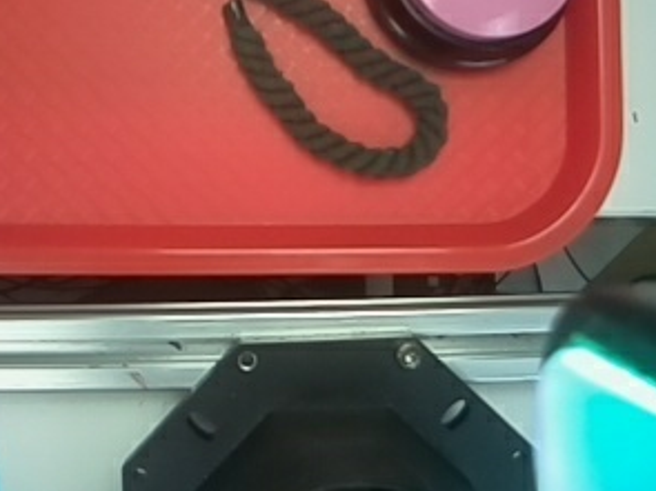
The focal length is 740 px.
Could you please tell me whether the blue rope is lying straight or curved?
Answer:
It's curved, but dark brownish, not blue.
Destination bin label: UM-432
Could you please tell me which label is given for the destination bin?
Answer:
UM-432
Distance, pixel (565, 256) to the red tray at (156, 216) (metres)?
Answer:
0.176 metres
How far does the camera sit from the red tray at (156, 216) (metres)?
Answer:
0.300 metres
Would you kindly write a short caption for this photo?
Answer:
Tabletop view from a robot's camera
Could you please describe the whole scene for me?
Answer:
A red tray fills the upper part of the view, holding a dark twisted rope bent into a loop and a round pink-purple object with a dark base. Below it are a silvery metal rail and a black angular part with screws. A blurry object with a bright turquoise area appears at the lower right.
